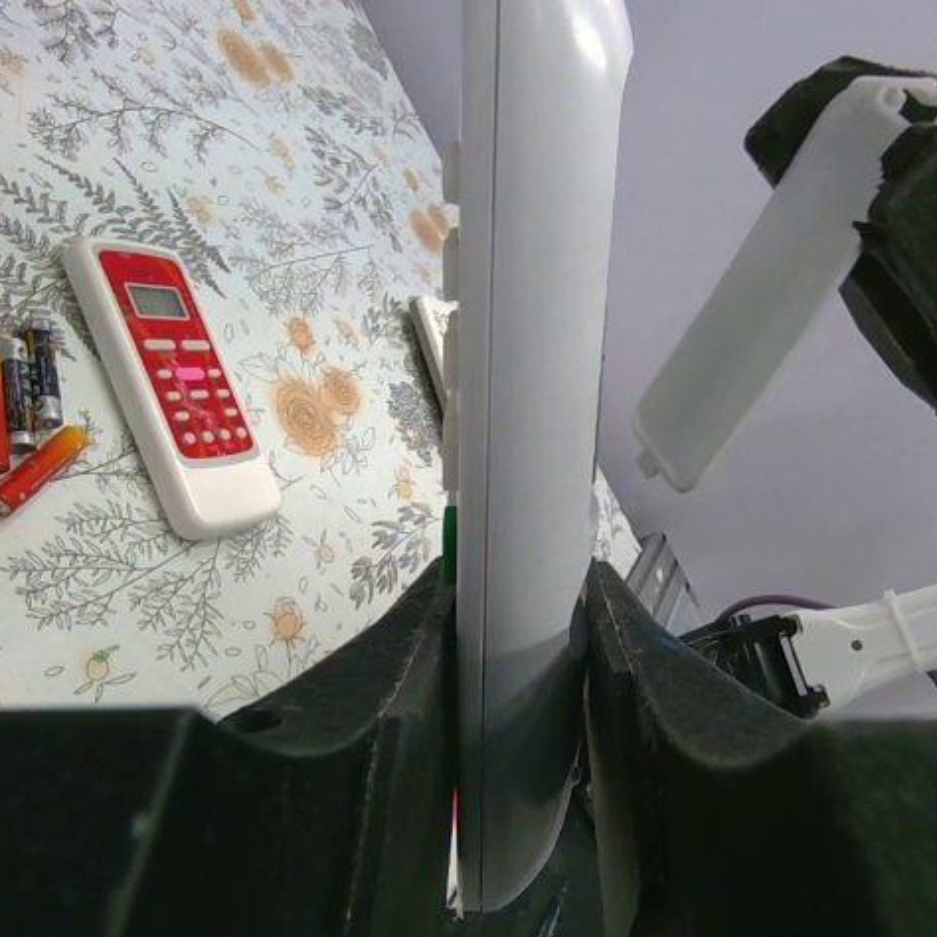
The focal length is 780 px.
At full length, the white remote control at 212,475 measures close to 13.3 centimeters.
The distance from the camera to the white remote control at 212,475 comes out to 31.9 centimeters.
